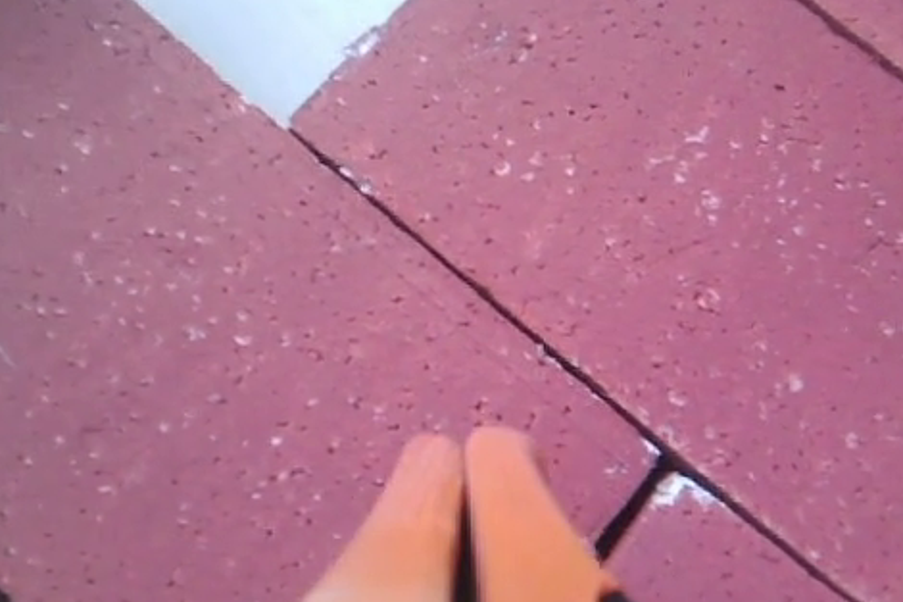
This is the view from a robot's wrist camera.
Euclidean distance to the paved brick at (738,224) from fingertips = 14.3 cm
